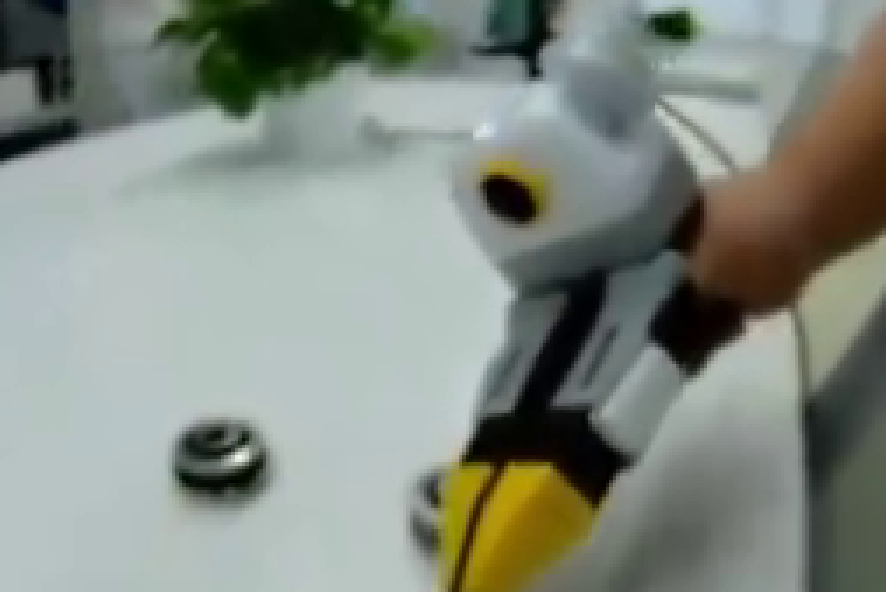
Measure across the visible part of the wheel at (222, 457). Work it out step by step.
Actual size ≈ 4.1 cm
Opposite edges: (173, 457), (267, 457)
Size in the image = 267 − 173 = 94 px
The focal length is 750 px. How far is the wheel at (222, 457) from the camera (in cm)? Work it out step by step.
Distance from the camera = focal length × actual size ÷ size in the image = 750 × 4.1 ÷ 94 = 32.7 cm
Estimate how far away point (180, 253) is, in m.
0.611
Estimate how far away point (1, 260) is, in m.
0.630
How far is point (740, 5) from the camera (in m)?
4.323
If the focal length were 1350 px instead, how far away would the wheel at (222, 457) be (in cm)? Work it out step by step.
Distance from the camera = focal length × actual size ÷ size in the image = 1350 × 4.1 ÷ 94 = 58.9 cm
